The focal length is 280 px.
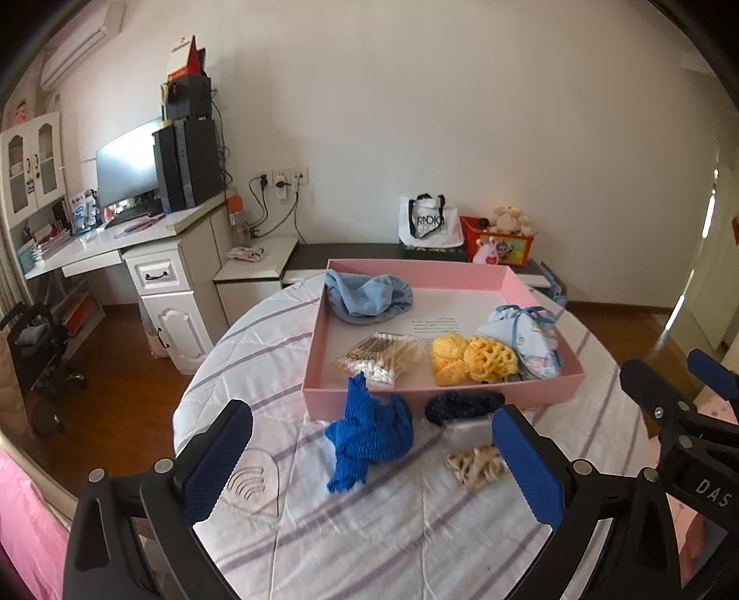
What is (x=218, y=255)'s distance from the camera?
112.9 centimetres

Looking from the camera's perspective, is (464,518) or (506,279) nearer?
(464,518)

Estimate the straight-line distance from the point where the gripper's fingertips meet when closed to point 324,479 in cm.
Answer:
14.4

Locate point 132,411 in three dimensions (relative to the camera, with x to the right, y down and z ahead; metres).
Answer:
(-1.196, 0.438, 1.017)

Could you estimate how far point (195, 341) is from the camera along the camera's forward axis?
1.112 m

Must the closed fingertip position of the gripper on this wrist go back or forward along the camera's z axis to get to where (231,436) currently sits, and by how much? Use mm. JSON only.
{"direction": "back", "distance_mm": 44}

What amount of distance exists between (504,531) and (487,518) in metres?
0.021

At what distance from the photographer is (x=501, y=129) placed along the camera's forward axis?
1.068 meters

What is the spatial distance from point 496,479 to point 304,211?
1381 millimetres

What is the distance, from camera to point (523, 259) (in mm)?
1291

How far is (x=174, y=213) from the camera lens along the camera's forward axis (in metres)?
0.916

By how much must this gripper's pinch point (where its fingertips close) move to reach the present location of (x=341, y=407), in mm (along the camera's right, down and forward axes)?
(-28, 43, 130)

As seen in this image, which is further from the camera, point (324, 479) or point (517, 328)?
point (517, 328)

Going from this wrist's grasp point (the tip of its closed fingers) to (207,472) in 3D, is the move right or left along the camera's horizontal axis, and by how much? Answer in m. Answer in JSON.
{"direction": "left", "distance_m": 0.049}

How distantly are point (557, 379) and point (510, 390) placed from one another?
6.0 cm

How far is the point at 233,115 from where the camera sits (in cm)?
98.0

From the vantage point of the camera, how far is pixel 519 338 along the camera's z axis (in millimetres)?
270

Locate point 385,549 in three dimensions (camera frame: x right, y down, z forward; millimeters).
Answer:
(10, 176, 174)

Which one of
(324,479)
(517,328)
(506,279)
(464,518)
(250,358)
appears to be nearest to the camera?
(464,518)

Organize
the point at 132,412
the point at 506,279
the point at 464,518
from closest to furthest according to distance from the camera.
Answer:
1. the point at 464,518
2. the point at 506,279
3. the point at 132,412

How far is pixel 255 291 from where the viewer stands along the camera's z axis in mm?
1146

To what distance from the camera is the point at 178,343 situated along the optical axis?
1113 millimetres

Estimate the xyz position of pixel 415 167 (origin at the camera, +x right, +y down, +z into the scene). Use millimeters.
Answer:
(207, -742, 1212)

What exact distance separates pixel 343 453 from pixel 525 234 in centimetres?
137.4

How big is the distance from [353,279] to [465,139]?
118.3 cm

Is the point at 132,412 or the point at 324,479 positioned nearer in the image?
the point at 324,479

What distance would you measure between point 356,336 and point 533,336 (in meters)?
0.215
